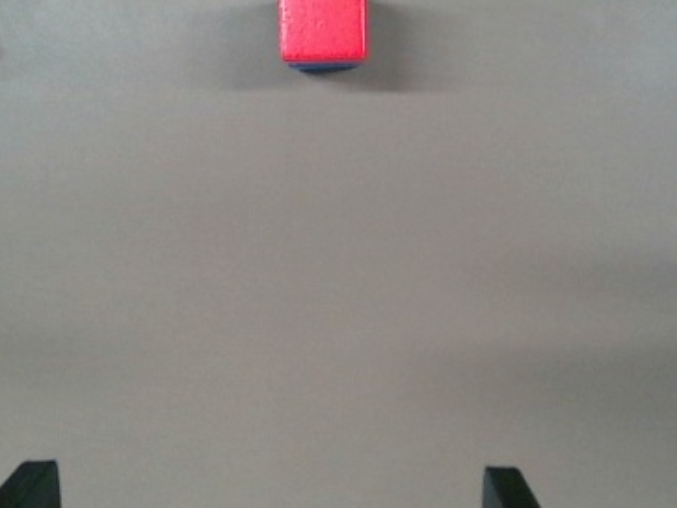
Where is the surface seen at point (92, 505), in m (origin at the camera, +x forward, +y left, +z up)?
(0.586, 0.200, -0.203)

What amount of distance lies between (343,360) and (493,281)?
0.415 feet

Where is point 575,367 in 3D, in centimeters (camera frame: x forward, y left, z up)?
(54.2, -17.6, -8.4)

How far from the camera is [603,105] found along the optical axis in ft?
1.64

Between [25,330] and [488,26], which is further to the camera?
[25,330]

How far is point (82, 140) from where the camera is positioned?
521 mm

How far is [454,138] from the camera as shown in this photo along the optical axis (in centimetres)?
50.9

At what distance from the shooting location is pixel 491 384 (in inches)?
21.56

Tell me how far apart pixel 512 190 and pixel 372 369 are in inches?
6.62

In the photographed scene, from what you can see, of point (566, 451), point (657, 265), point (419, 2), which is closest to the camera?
point (419, 2)

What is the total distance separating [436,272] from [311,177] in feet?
0.38

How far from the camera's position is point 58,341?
0.56 meters

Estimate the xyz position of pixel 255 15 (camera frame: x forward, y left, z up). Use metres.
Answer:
(0.496, 0.058, 0.167)

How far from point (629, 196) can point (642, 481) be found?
0.22 meters

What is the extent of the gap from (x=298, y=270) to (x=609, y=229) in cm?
22.6

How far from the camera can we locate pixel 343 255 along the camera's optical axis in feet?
1.74

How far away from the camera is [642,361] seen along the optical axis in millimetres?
539

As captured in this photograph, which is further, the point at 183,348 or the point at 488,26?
the point at 183,348

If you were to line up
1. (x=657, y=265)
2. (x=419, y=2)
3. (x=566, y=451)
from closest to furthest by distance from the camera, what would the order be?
(x=419, y=2) < (x=657, y=265) < (x=566, y=451)

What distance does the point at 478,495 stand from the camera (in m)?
0.57

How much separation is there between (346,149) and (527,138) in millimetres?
127

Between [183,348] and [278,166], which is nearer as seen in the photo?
[278,166]

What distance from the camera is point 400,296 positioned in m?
0.54
